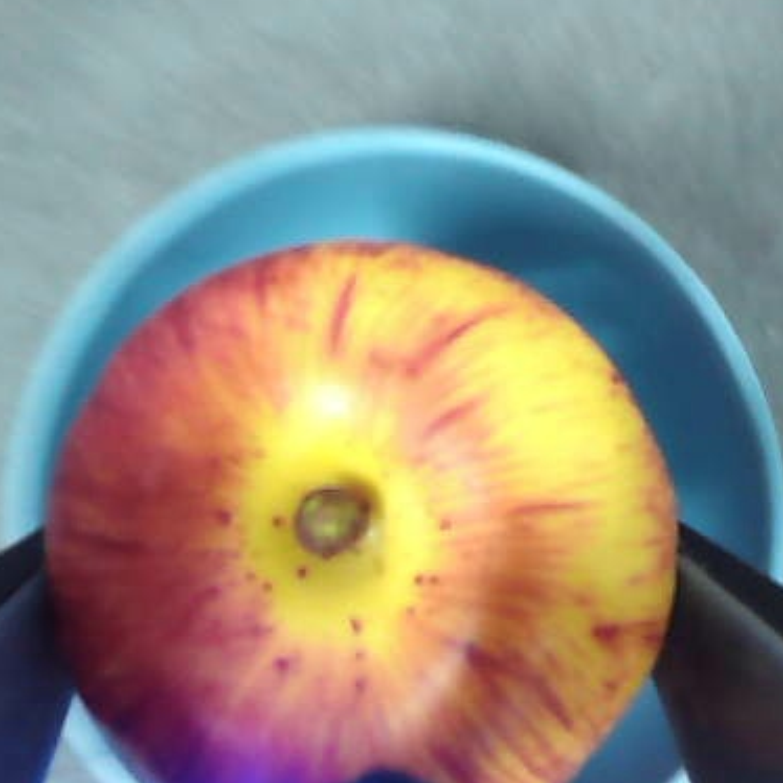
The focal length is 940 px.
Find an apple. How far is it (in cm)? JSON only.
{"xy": [363, 528], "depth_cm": 9.0}
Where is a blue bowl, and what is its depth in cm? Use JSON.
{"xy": [478, 199], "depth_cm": 15.8}
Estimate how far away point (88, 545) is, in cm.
9.5
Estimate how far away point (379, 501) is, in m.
0.09
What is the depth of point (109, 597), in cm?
9.4
